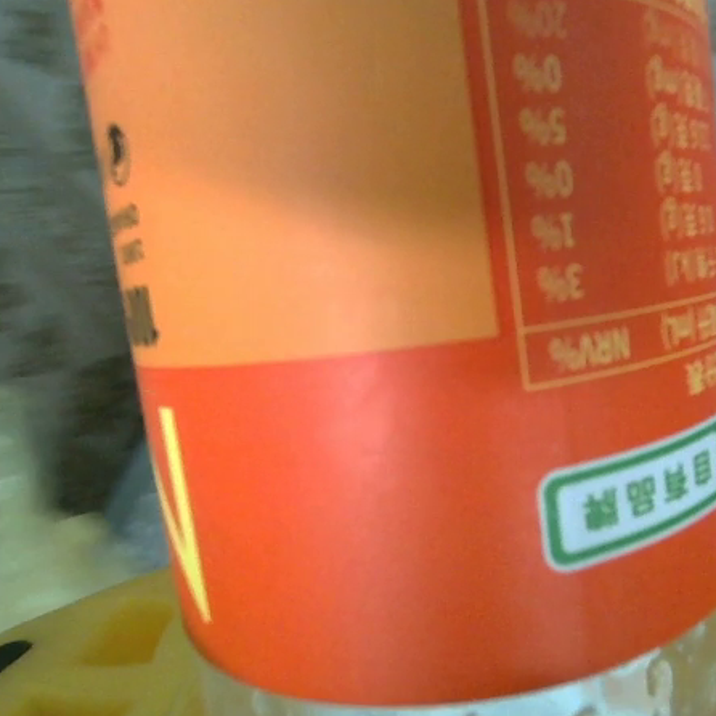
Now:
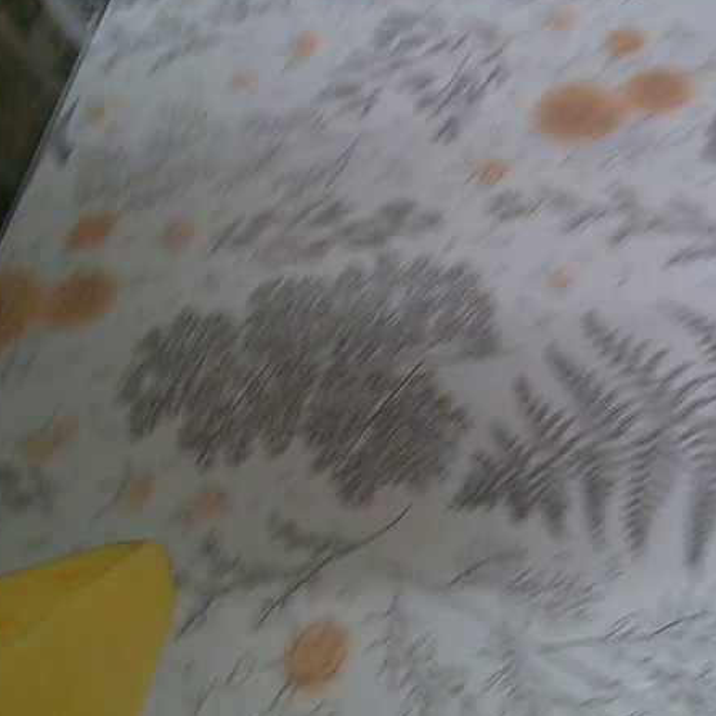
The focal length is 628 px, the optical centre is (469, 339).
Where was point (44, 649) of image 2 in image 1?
on the gripper
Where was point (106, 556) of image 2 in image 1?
on the gripper
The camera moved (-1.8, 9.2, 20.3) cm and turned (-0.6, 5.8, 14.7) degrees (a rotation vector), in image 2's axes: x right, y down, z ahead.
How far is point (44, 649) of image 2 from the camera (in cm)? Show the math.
In image 1: it moves with the camera, so can't triangulate
Depth by eye ~ 6.7 cm
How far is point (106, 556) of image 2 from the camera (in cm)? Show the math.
In image 1: it moves with the camera, so can't triangulate
Depth by eye ~ 8.3 cm
